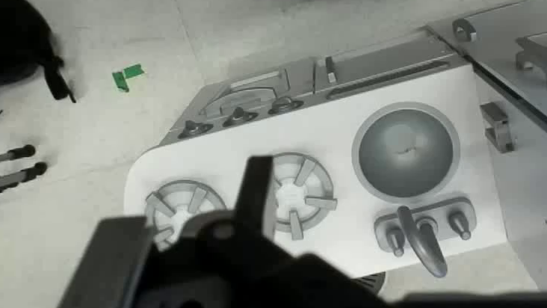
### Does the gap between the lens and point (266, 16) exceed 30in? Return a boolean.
True

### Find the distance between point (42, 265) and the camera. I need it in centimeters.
152.6cm from the camera.

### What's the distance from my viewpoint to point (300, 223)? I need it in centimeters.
Close to 87.5cm.

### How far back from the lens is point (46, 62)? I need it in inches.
Estimated at 49.9in.

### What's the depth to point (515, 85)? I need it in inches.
It's roughly 24.3in from the lens.

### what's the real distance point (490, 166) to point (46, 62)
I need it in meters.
My estimate is 0.976m.

